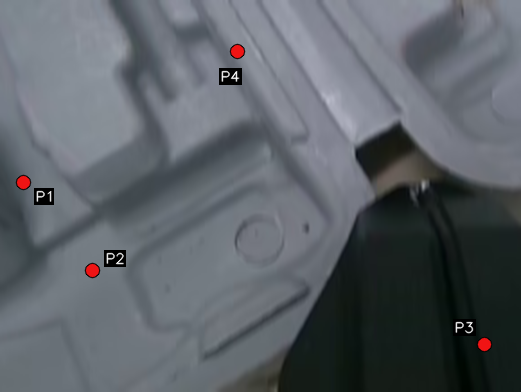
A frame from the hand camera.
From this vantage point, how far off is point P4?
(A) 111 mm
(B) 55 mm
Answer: (A)
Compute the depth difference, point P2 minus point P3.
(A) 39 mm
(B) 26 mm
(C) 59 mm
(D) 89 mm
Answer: (C)
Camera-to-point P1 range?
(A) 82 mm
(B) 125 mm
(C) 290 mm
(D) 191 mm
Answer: (B)
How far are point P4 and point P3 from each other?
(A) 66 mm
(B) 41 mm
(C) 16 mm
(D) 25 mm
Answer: (A)
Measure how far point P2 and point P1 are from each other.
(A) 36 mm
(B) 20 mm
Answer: (B)
